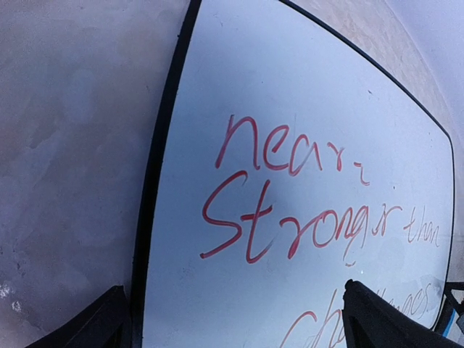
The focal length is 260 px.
- the whiteboard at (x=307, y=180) left or right of hand: right
- jaw tips to the whiteboard forward along the gripper's axis: 2.5 inches
- Hand cam up/down from the tool axis for the whiteboard: up
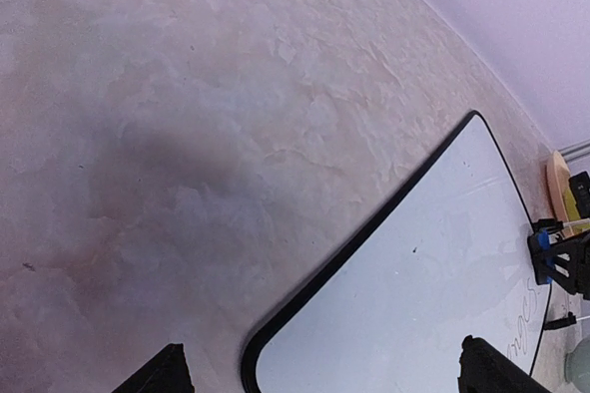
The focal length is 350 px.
- the whiteboard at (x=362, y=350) left or right of hand: right
- jaw tips to the whiteboard forward along the gripper's axis: 2.9 inches
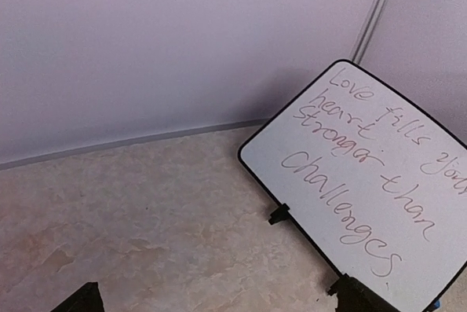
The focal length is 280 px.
- the whiteboard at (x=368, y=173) left or right of hand: right
- jaw tips to the whiteboard forward along the gripper's axis: 11.0 inches
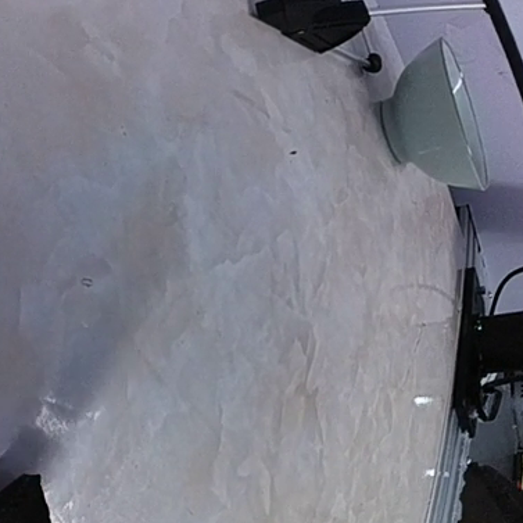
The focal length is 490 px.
- the bowl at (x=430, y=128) left or right of hand: right
- jaw tips to the bowl forward along the gripper's axis: 10.0 inches
